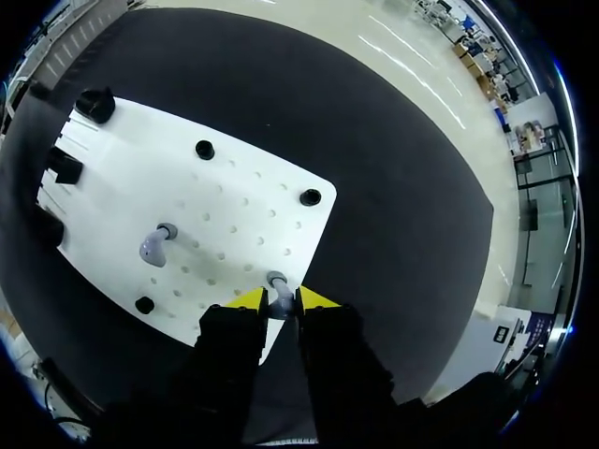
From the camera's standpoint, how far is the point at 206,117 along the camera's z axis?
0.133 metres

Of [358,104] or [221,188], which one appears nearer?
[221,188]

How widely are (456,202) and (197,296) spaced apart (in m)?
0.299

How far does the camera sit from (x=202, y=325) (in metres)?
0.081

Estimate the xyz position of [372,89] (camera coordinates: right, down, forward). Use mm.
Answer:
(95, -145, 172)

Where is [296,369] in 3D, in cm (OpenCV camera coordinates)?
(0.7, 13.1, 13.6)

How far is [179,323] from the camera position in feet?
0.380

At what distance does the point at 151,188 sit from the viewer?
0.118 metres

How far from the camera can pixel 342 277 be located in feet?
0.487

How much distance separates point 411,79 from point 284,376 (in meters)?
0.405

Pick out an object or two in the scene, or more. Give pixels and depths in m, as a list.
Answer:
- small earbud (279, 282): 0.123 m

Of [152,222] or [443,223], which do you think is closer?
[152,222]

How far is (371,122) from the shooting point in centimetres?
16.6

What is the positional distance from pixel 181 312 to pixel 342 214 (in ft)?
0.472

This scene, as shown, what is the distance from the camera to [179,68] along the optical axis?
128 millimetres

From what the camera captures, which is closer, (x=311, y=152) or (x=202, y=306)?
(x=202, y=306)

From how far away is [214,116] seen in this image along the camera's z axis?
13.4cm

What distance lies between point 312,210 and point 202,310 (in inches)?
4.24
